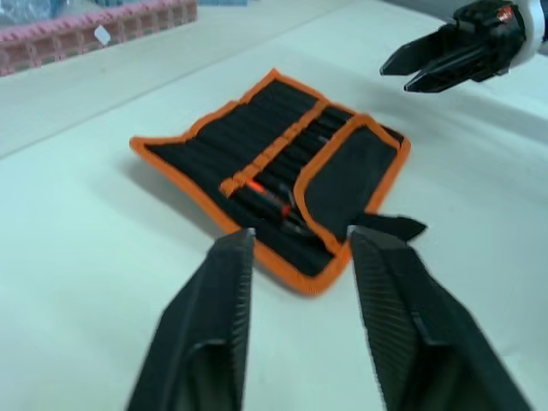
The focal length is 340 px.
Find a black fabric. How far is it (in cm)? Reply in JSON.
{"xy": [337, 194], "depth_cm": 25.8}
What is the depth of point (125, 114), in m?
0.31
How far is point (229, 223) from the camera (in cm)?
22.2
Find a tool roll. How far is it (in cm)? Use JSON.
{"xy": [284, 163], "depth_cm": 27.4}
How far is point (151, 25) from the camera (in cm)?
41.3
